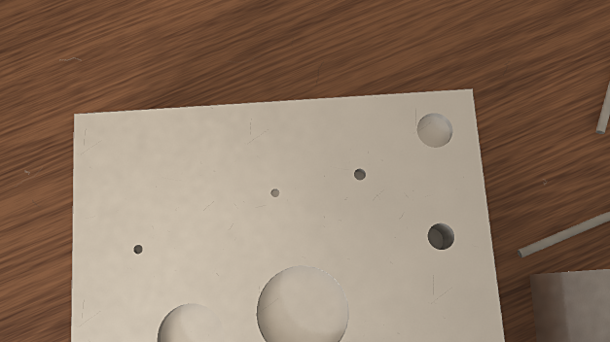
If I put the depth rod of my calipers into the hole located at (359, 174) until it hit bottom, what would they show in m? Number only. 0.008
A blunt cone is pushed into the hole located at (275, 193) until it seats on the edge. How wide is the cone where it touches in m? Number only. 0.005
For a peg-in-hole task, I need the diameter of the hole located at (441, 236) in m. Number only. 0.014
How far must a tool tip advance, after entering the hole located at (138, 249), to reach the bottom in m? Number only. 0.005
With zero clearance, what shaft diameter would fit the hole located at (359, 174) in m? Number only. 0.006
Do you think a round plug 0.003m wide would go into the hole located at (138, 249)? Yes.
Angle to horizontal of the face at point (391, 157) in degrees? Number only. 0
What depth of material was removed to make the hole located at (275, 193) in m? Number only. 0.003
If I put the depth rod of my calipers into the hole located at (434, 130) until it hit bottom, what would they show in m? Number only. 0.006
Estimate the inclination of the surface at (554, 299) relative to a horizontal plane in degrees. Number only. 90
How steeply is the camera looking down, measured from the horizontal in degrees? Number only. 79
